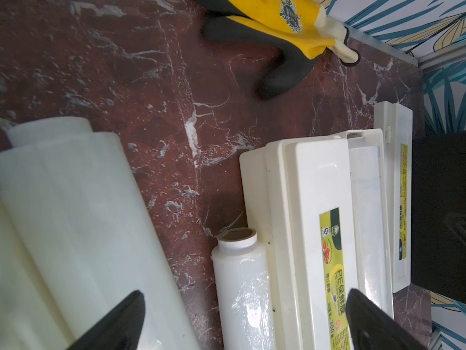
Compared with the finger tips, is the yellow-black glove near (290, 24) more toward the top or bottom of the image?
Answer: top
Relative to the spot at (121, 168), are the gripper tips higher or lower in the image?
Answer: lower
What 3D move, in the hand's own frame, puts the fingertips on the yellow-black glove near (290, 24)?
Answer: 0.058m to the right, then 0.136m up, then 0.244m forward
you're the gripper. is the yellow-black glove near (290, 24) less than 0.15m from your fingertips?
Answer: no
